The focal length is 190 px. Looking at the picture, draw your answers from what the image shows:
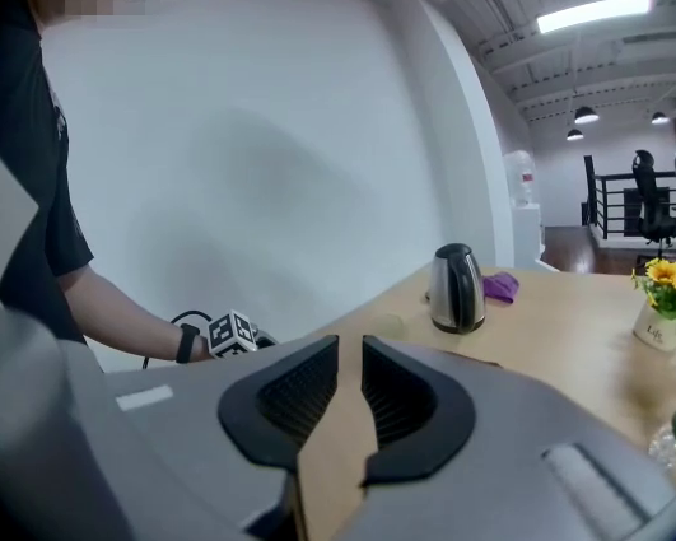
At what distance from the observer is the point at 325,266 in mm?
672

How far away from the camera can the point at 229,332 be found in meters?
0.32

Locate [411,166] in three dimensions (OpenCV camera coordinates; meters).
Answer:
(0.362, -0.510, 0.818)

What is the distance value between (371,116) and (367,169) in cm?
26.7

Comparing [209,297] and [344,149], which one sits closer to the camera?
[209,297]

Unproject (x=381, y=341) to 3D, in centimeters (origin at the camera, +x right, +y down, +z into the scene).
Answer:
(2.3, 3.9, 10.1)

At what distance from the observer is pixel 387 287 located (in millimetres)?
826

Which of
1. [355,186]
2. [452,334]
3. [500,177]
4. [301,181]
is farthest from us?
[500,177]

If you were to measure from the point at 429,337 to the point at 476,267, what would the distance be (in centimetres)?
21.9

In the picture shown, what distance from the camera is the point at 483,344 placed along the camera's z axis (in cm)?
37.9

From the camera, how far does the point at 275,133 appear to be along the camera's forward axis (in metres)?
0.52

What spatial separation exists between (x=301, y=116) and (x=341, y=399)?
83.4cm

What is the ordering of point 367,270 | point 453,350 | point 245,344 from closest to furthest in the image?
point 245,344 → point 453,350 → point 367,270

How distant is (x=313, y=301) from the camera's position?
2.187 feet

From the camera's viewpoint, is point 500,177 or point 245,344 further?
point 500,177

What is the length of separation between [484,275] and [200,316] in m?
0.99

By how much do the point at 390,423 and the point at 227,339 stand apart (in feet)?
1.04

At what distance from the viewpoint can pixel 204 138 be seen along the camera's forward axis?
1.385 ft

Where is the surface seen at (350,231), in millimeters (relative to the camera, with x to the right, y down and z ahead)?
(47, -146, 702)

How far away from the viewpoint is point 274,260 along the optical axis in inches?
23.07

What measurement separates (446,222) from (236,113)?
3.722 feet

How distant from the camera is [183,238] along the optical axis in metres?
0.45
